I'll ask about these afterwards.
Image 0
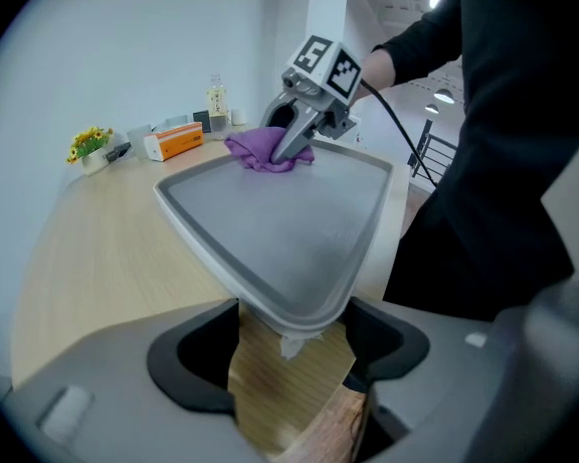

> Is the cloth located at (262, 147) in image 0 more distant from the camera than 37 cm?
no
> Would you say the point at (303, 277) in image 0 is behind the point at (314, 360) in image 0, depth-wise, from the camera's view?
yes
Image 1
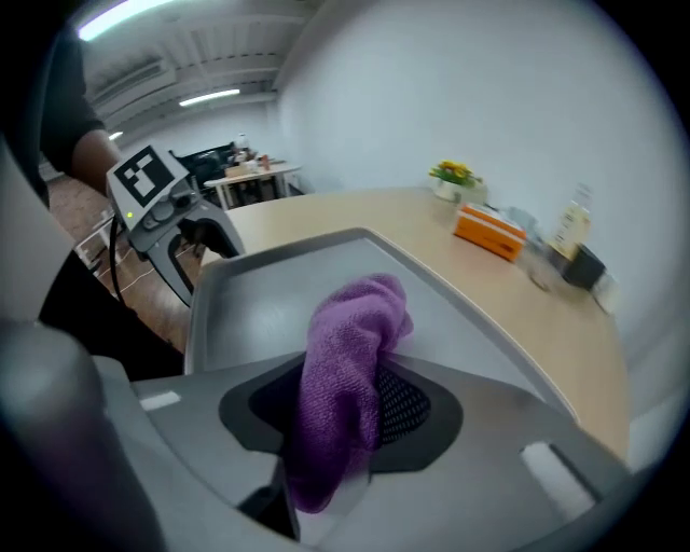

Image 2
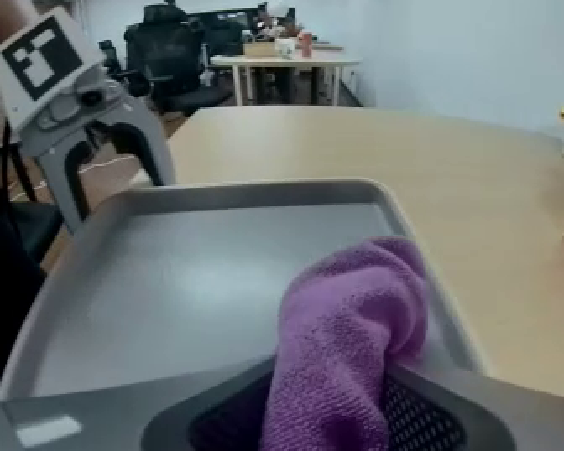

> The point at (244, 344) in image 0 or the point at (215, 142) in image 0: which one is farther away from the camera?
The point at (215, 142) in image 0, it's more distant.
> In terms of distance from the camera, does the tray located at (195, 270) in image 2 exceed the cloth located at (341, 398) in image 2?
yes
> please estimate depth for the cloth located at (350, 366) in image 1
Depth: 7.7 cm.
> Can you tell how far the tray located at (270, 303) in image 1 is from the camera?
I'd say 16.4 cm.
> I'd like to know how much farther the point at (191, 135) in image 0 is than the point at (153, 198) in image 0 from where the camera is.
Roughly 16.4 cm farther from the camera.
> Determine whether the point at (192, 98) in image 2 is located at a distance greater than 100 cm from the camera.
yes
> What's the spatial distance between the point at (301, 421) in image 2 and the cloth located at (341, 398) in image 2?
I'd say 1.4 cm.
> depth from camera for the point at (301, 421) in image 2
Close to 6.5 cm.
